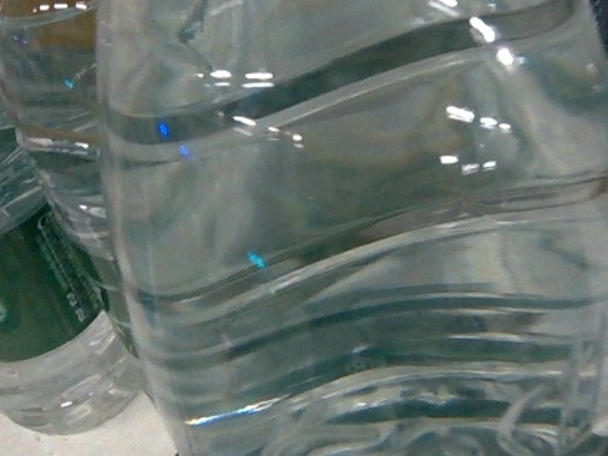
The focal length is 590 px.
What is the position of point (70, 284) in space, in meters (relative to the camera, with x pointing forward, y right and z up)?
(0.193, -0.075, -0.018)

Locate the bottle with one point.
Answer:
(365, 222)

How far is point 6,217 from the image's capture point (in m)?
0.166

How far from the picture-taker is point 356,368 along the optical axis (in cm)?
7.7

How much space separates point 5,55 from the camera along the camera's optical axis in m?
0.144

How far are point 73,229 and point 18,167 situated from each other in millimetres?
22

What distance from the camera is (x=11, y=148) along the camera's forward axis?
0.158m

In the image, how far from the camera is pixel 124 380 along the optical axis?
23.8cm

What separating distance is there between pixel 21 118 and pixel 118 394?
13.1 centimetres

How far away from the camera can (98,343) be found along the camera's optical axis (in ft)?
0.704

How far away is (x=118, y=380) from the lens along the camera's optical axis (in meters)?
0.235

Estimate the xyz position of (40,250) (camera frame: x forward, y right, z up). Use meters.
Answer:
(0.179, -0.078, -0.007)

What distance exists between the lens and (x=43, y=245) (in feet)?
0.587
